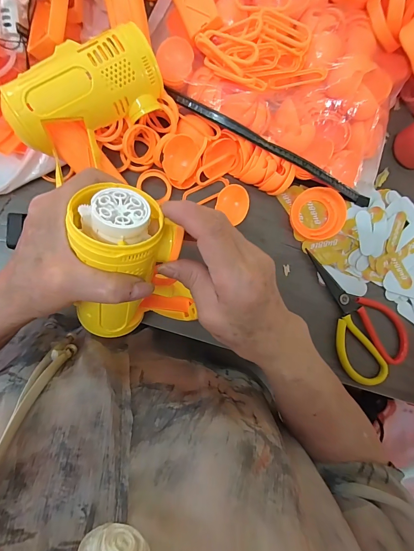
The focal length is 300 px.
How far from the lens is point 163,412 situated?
7.87 inches

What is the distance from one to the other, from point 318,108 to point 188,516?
0.36m

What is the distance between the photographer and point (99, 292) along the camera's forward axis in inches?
6.92

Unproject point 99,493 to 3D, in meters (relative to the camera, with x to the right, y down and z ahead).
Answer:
(-0.052, 0.106, 0.142)

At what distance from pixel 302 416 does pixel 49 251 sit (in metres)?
0.23

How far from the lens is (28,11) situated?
26.2 centimetres

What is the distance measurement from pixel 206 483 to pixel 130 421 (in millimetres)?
57

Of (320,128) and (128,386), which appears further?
(320,128)

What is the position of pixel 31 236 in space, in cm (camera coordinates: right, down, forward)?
(-11.0, -2.4, 18.6)

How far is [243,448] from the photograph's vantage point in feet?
0.63

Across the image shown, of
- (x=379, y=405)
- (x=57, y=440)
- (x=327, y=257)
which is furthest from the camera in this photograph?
(x=379, y=405)

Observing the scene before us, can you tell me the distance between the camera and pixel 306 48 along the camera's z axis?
0.29 metres

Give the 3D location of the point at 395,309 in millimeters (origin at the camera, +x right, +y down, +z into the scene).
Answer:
(230, 42, 360)

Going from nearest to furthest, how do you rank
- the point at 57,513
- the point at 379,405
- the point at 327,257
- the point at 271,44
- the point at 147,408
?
the point at 57,513, the point at 147,408, the point at 271,44, the point at 327,257, the point at 379,405

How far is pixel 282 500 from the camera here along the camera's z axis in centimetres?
17.5

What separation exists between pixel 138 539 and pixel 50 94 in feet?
0.96

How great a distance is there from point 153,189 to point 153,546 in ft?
0.95

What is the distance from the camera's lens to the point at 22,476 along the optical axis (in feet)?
0.45

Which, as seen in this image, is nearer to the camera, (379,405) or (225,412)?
(225,412)

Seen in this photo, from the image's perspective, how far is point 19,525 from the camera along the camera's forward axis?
12.3 cm

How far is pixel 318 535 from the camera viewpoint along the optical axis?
0.588 feet

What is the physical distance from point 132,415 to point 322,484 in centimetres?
15.2

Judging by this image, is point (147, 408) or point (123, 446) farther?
point (147, 408)
